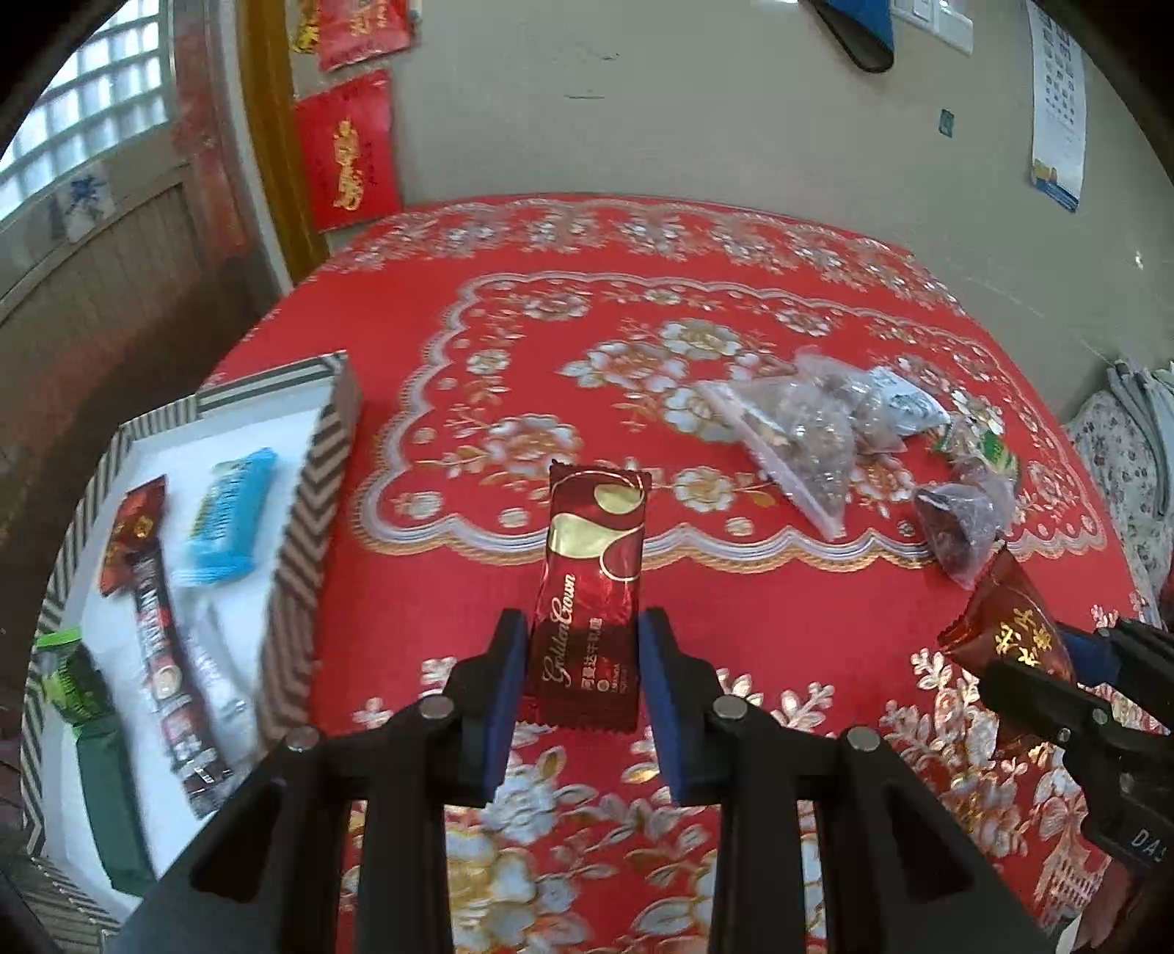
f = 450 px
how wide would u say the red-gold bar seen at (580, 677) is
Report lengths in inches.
1.1 in

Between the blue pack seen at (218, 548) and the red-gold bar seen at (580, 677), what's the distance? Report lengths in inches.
6.9 in

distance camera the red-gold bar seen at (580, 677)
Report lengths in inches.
4.4 in

